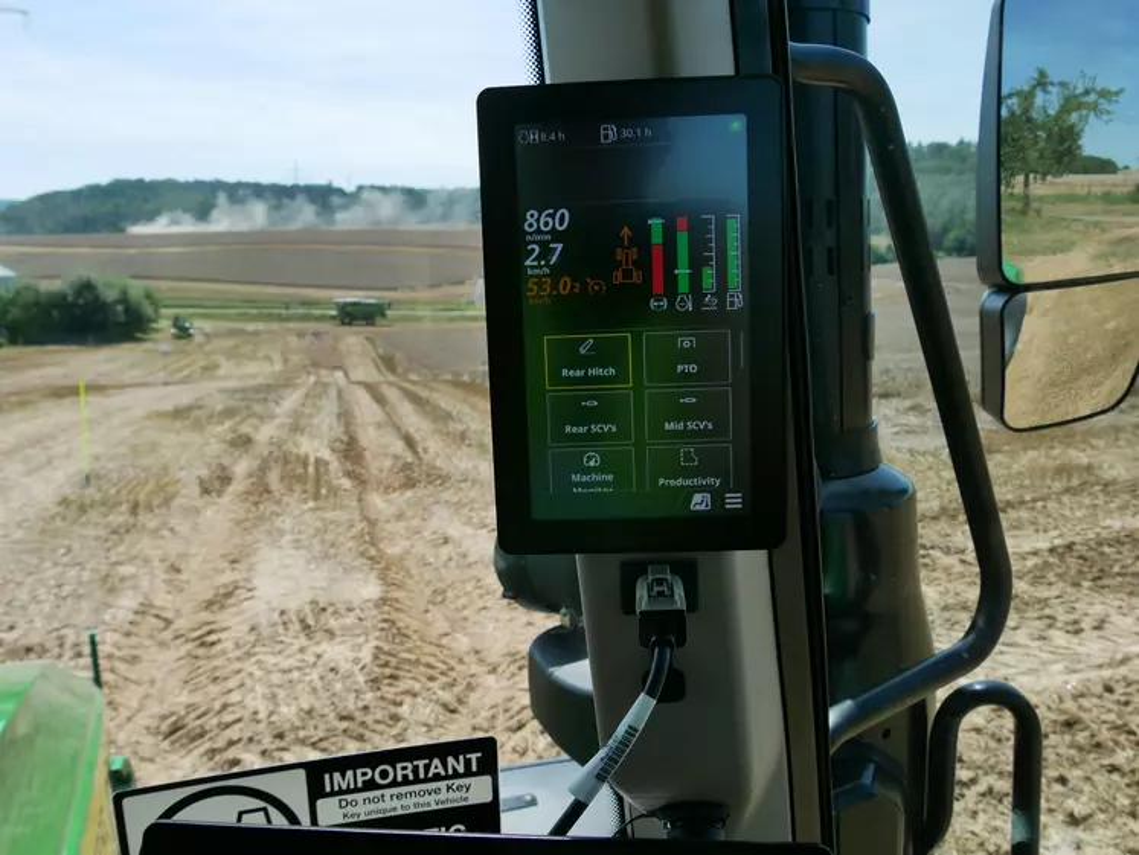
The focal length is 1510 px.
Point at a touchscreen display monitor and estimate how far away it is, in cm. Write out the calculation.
Position in the image: (636, 314)
Edge pixels: (630, 119), (639, 515)
Size in pixels = sqrt((639 - 630)^2 + (515 - 119)^2) = 396 px
Actual size ≈ 18.9 cm
Depth = focal length * actual size / size in pixels = 1510 * 18.9 / 396 = 72.1 cm
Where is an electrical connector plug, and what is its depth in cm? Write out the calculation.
Position in the image: (660, 607)
Edge pixels: (657, 564), (664, 637)
Size in pixels = sqrt((664 - 657)^2 + (637 - 564)^2) = 73 px
Actual size ≈ 3.8 cm
Depth = focal length * actual size / size in pixels = 1510 * 3.8 / 73 = 78.6 cm
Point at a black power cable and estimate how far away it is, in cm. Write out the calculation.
Position in the image: (618, 739)
Edge pixels: (560, 835), (674, 640)
Size in pixels = sqrt((674 - 560)^2 + (835 - 640)^2) = 226 px
Actual size ≈ 11.2 cm
Depth = focal length * actual size / size in pixels = 1510 * 11.2 / 226 = 74.8 cm
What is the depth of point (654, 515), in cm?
73.8
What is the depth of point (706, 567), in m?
0.790
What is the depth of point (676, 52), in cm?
74.2
